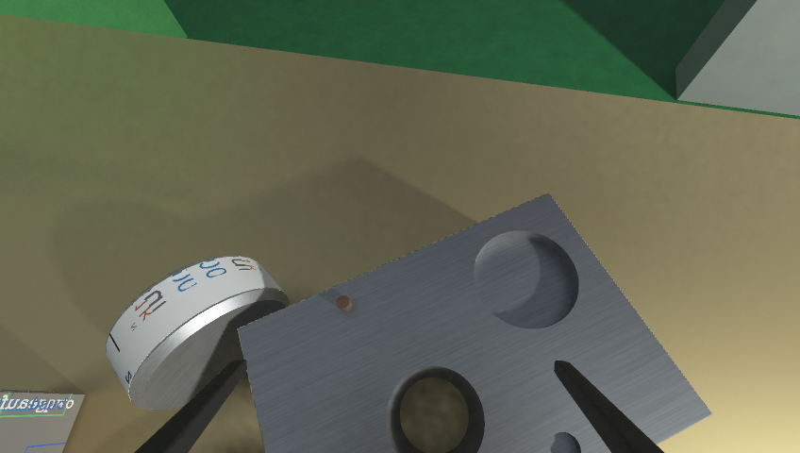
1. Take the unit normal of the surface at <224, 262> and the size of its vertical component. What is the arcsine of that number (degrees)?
40 degrees
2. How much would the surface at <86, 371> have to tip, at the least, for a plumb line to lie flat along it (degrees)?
90 degrees
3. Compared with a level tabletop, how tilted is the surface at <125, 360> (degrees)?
34 degrees
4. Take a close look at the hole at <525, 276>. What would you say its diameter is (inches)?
1.9 in
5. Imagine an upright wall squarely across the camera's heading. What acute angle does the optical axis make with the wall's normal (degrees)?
64 degrees
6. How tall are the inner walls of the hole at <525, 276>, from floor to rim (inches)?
0.3 in
